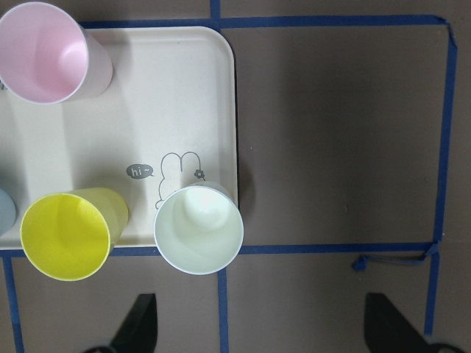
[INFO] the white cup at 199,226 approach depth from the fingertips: 20.4 cm
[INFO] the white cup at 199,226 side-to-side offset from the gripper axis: left by 5.5 cm
